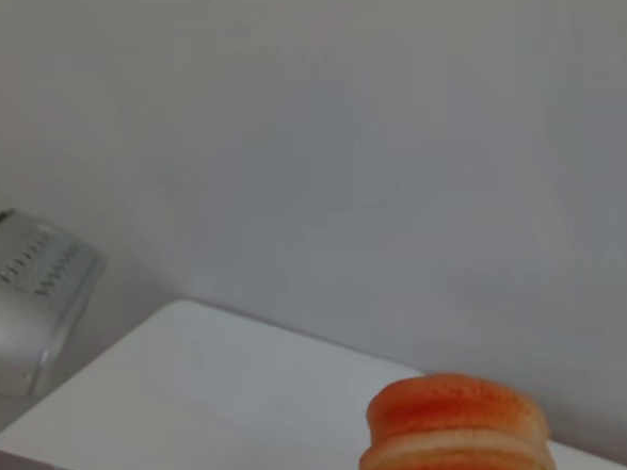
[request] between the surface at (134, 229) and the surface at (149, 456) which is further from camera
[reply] the surface at (134, 229)
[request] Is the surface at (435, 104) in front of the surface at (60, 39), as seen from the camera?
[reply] yes
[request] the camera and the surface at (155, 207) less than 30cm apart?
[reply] no
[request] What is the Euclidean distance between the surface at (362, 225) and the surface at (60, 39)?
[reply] 31.1cm
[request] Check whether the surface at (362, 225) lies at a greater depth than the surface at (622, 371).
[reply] yes
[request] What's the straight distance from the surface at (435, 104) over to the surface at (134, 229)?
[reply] 42.2cm
